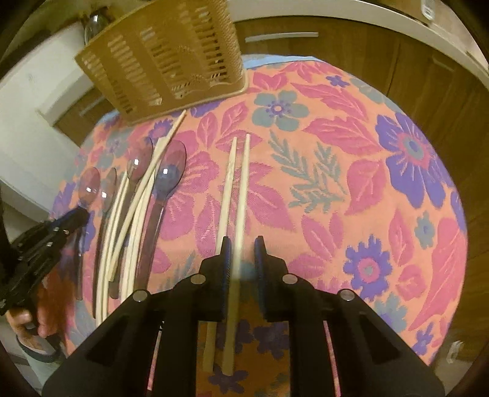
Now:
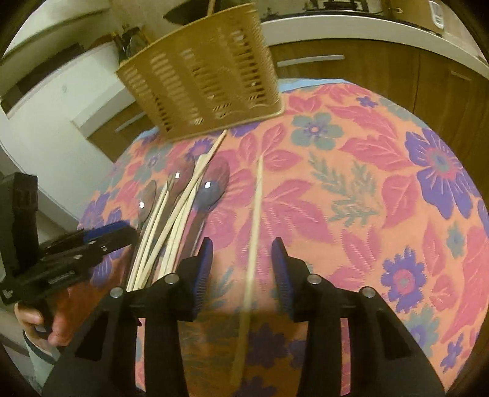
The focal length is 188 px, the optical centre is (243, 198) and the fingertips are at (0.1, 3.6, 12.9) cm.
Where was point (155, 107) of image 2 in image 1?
[113, 91]
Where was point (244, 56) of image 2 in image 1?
[208, 33]
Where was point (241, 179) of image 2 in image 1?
[200, 162]
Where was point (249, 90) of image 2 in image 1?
[212, 68]
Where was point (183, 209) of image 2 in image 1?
[143, 196]
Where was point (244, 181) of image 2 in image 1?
[202, 165]
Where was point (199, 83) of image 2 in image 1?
[158, 63]
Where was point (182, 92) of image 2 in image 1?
[141, 73]
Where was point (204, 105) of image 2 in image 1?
[164, 85]
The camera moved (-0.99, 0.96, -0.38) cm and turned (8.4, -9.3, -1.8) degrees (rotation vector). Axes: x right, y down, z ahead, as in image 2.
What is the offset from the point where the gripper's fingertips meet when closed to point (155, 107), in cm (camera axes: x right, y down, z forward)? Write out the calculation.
In image 1: (113, 91)
Lens distortion: too large to triangulate
Depth ~ 21.3 cm
Right of the camera ~ -12.0 cm
Down from the camera ~ -12.4 cm
From the fingertips = (right, down, depth) - fingertips = (-12.0, -12.4, 21.3) - (0.1, 3.6, 12.9) = (-12.1, -16.0, 8.4) cm
Would closing now pinch that exact spot? no
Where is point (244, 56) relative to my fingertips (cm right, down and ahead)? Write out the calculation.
In image 1: (208, 33)
Lens distortion: too large to triangulate
Depth ~ 15.4 cm
Right of the camera ~ 0.1 cm
Down from the camera ~ -14.7 cm
From the fingertips = (right, down, depth) - fingertips = (0.1, -14.7, 15.4) - (0.1, 3.6, 12.9) = (0.0, -18.3, 2.5) cm
Would closing now pinch that exact spot? no
